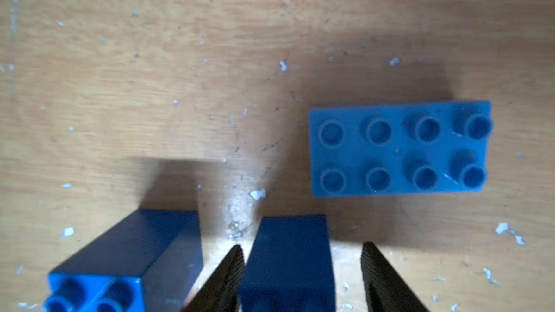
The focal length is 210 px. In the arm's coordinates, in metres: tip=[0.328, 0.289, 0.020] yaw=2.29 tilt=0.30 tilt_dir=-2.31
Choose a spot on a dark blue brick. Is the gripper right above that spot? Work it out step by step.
Dark blue brick: pixel (289, 268)
Spot straight below the gripper: (298, 255)
Gap right in the picture ≈ -0.002 m
Gap up in the picture ≈ 0.011 m, after correcting for the viewing angle (in raw pixels, the point is below the landing spot)
Picture right, in the arm's axes = (cos(yaw), sin(yaw)) = (cos(2.29), sin(2.29)) = (-0.659, 0.752)
Picture up, in the arm's axes = (-sin(yaw), cos(yaw)) = (-0.752, -0.659)
Move = gap right × picture right + gap up × picture up = -0.002 × (-0.659, 0.752) + 0.011 × (-0.752, -0.659) = (-0.007, -0.009) m
Target = tip + move = (0.328, 0.289) + (-0.007, -0.009) = (0.321, 0.280) m
Distance to move = √((-0.007)² + (-0.009)²) = 0.011 m
Lined up (within 0.02 m)? 0.011 < 0.02, so yes
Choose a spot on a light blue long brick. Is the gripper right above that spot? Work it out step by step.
Light blue long brick: pixel (399, 148)
Spot straight below the gripper: (298, 255)
Gap right in the picture ≈ 0.037 m
Gap up in the picture ≈ 0.048 m
Picture right, in the arm's axes = (cos(yaw), sin(yaw)) = (cos(2.29), sin(2.29)) = (-0.659, 0.752)
Picture up, in the arm's axes = (-sin(yaw), cos(yaw)) = (-0.752, -0.659)
Move = gap right × picture right + gap up × picture up = 0.037 × (-0.659, 0.752) + 0.048 × (-0.752, -0.659) = (-0.060, -0.004) m
Target = tip + move = (0.328, 0.289) + (-0.060, -0.004) = (0.268, 0.285) m
Distance to move = √((-0.060)² + (-0.004)²) = 0.060 m
Lined up (within 0.02 m)? 0.060 ≥ 0.02, so no
